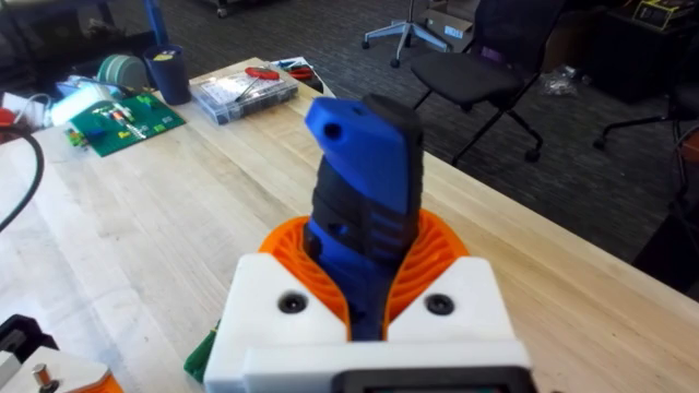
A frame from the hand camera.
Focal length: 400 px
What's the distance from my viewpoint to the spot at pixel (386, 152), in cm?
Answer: 13.2 cm
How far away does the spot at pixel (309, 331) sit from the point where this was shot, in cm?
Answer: 10.6 cm
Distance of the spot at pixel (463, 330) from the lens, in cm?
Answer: 10.4 cm
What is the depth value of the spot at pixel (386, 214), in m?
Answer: 0.140 m
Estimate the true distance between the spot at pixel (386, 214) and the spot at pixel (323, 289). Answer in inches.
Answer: 1.4 in
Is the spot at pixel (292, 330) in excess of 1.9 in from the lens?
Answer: yes
